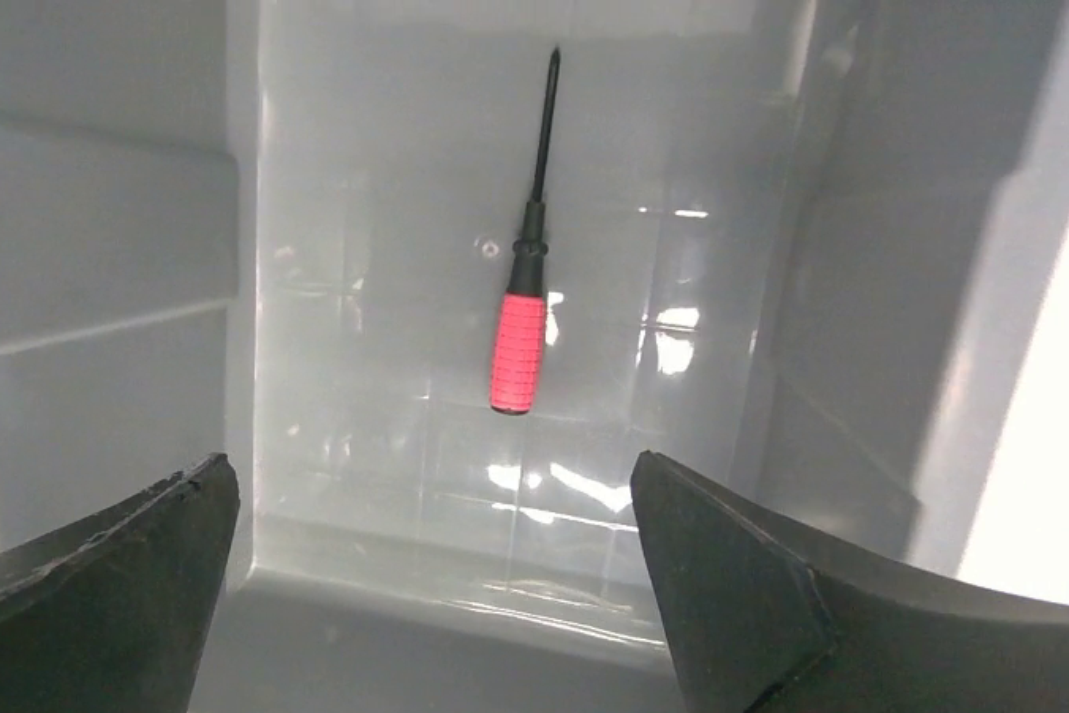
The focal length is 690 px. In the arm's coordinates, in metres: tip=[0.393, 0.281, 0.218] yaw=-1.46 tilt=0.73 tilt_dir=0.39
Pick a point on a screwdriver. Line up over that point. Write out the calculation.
Screwdriver: pixel (521, 340)
Going straight down, the gripper lands at: (529, 355)
Error right in the image: about -0.004 m
Error up in the image: about 0.007 m
Image right, in the arm's axes = (cos(yaw), sin(yaw)) = (cos(-1.46), sin(-1.46)) = (0.111, -0.994)
Image up, in the arm's axes = (-sin(yaw), cos(yaw)) = (0.994, 0.111)
Move = error right * image right + error up * image up = -0.004 * (0.111, -0.994) + 0.007 * (0.994, 0.111) = (0.007, 0.005) m
Goal = tip + move = (0.393, 0.281) + (0.007, 0.005) = (0.400, 0.286) m
Distance to move = sqrt(0.007^2 + 0.005^2) = 0.009 m
Lined up already (within 0.02 m)? 0.009 < 0.02, so yes
